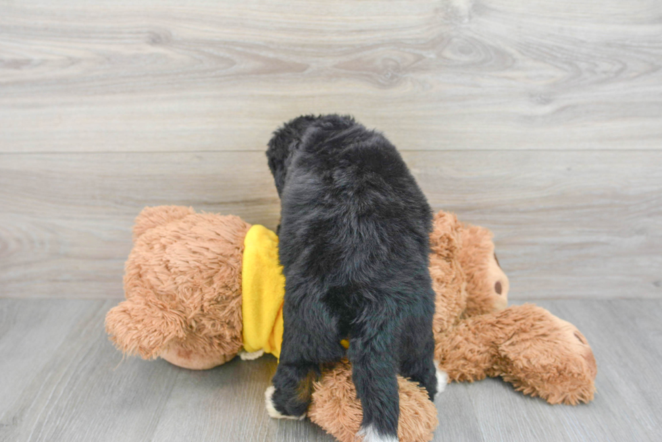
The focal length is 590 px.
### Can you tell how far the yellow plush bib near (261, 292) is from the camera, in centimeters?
Approx. 70.1 centimeters

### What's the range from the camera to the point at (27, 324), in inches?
Approx. 34.3 inches

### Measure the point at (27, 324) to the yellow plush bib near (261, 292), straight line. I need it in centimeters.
Approx. 40.8 centimeters

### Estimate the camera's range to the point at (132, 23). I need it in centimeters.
Approx. 78.4 centimeters

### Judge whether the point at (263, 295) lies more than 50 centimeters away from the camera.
Yes

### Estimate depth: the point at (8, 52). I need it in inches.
Approx. 31.4 inches

